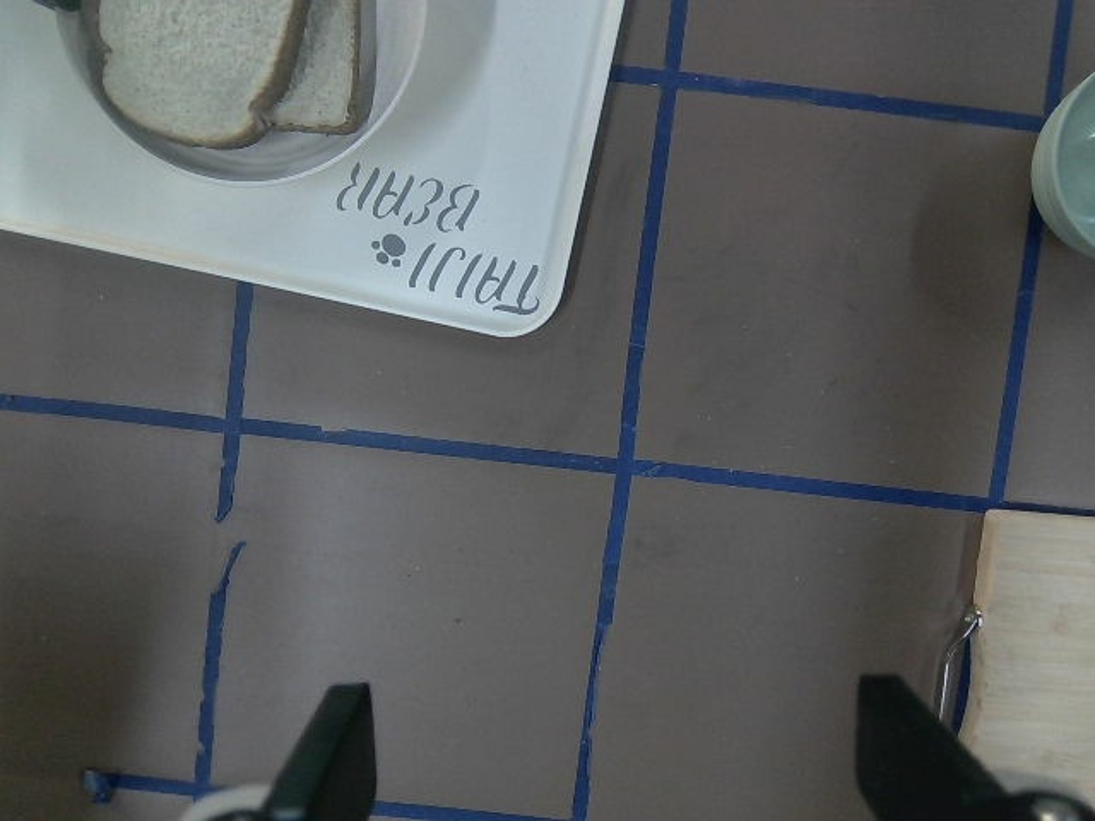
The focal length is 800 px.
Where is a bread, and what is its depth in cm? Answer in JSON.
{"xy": [195, 69], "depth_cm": 43.4}
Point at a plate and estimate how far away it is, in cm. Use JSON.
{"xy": [389, 43], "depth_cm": 47.6}
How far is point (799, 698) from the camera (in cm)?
51.0
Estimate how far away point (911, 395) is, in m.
0.496
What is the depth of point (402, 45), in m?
0.476
